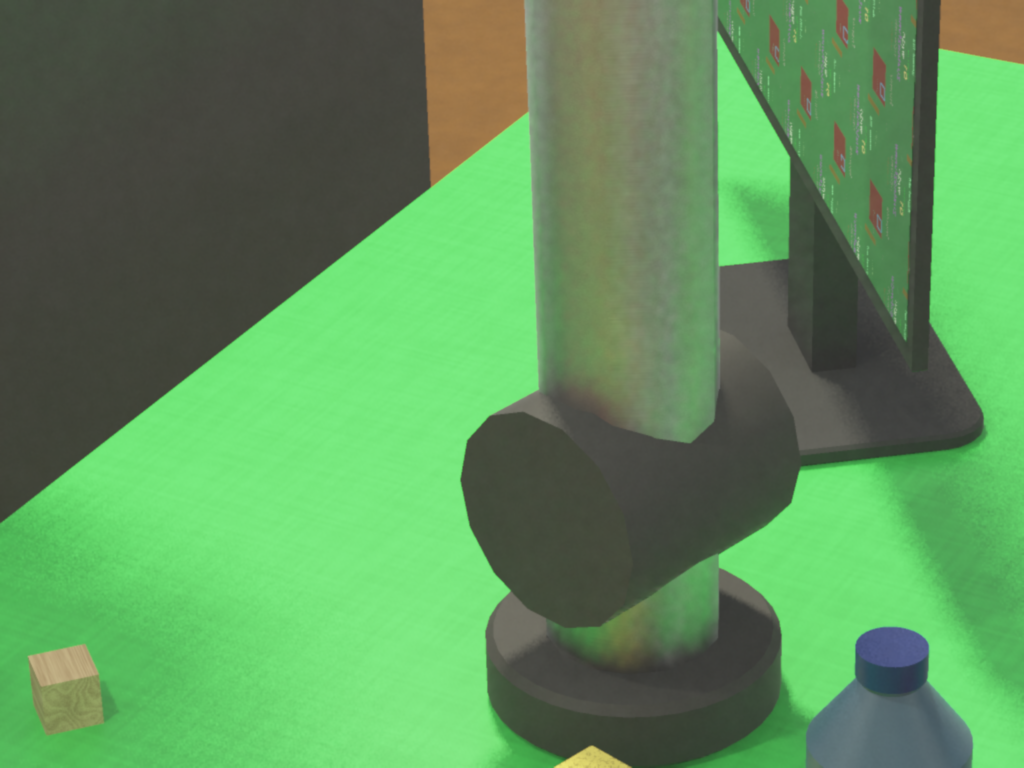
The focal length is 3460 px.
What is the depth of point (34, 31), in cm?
208.3
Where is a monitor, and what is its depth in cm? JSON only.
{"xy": [879, 210], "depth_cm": 166.0}
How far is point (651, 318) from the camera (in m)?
1.503
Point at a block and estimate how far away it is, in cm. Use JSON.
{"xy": [66, 689], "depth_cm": 161.5}
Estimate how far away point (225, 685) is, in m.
1.655
